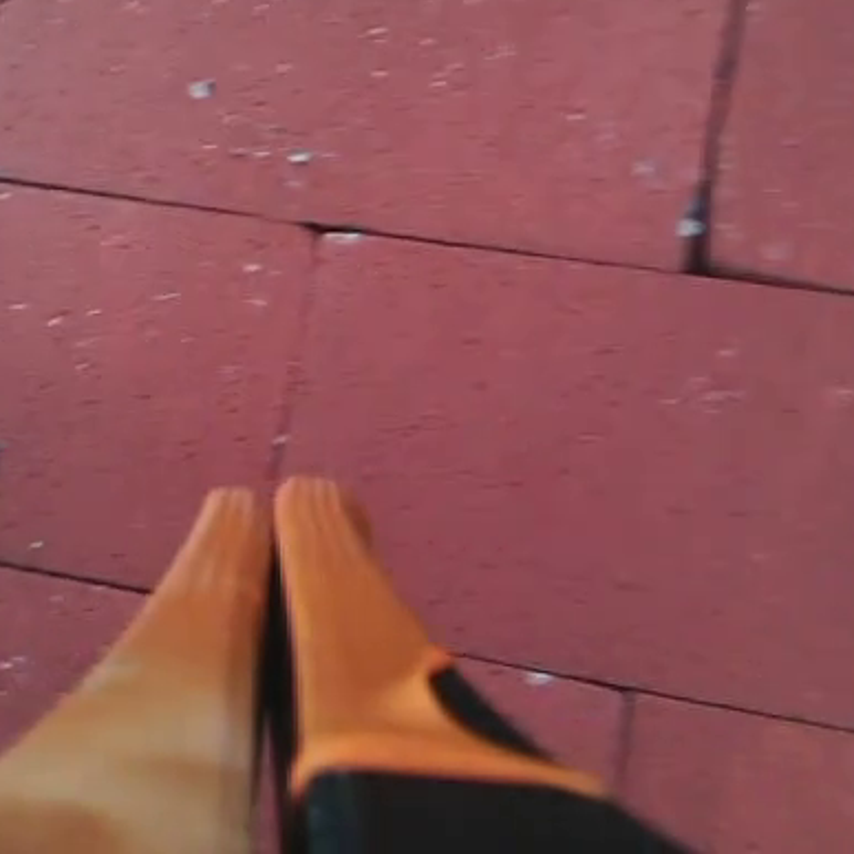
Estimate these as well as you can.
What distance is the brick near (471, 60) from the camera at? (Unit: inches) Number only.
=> 13.6
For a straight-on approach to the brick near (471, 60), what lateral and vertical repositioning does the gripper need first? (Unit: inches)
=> right 2.5, up 0.6
